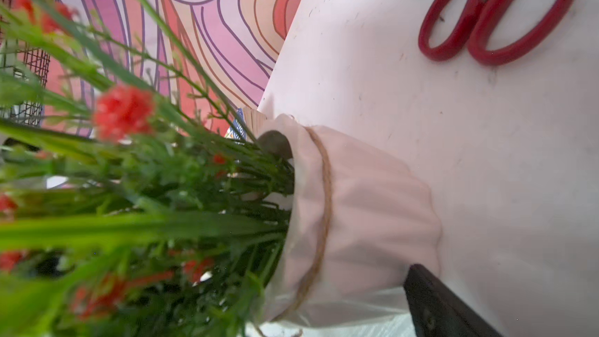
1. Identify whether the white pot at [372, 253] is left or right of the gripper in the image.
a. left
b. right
b. right
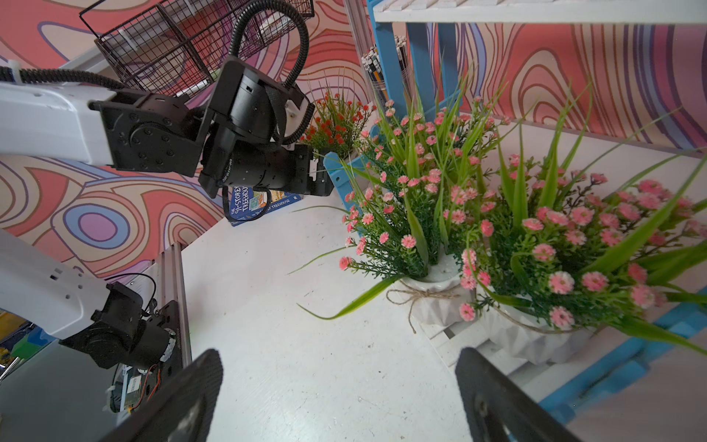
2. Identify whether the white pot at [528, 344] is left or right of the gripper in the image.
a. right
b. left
a. right
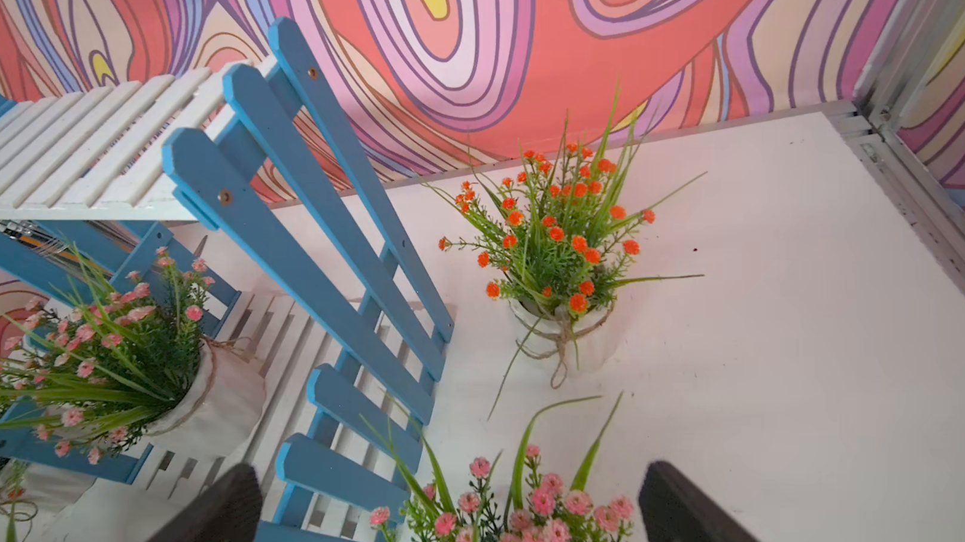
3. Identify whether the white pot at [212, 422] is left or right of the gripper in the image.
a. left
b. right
a. left
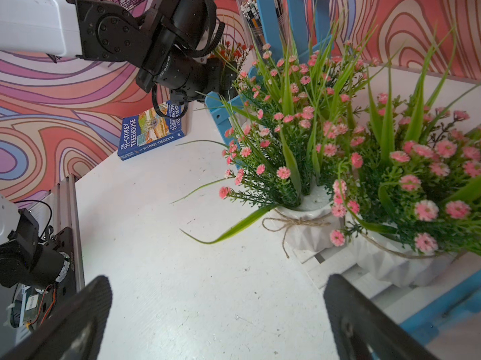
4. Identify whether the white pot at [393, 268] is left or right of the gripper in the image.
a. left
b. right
b. right
